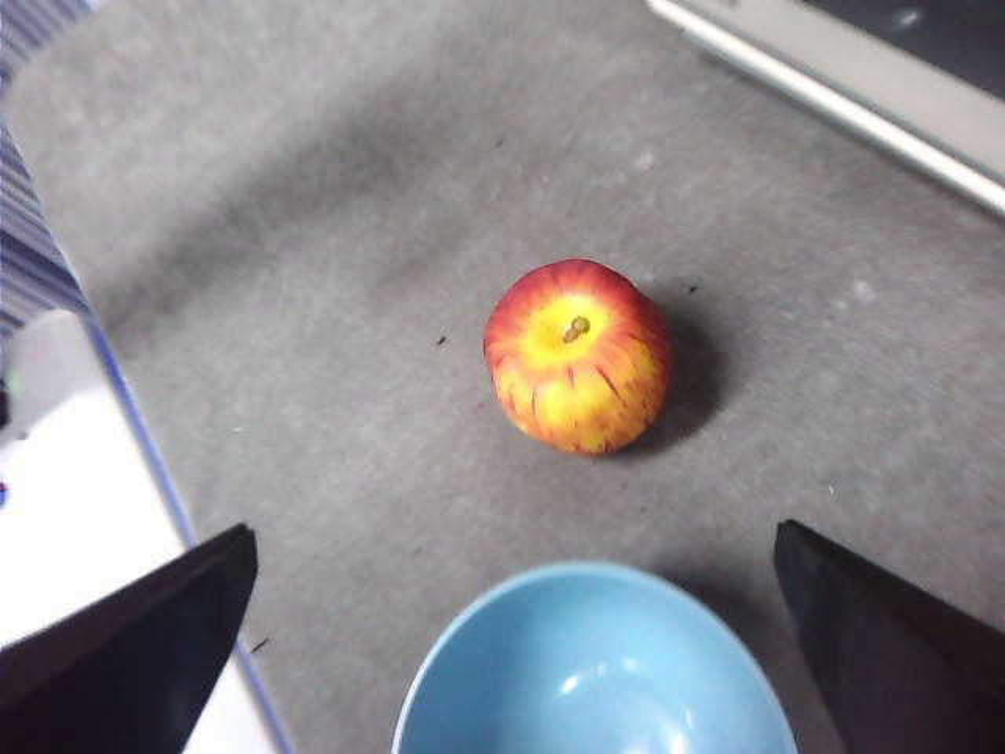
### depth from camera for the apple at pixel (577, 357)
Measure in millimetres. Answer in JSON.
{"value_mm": 254}

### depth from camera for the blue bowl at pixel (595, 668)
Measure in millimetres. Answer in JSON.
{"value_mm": 263}

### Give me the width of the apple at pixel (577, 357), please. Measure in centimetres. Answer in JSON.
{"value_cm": 7.4}

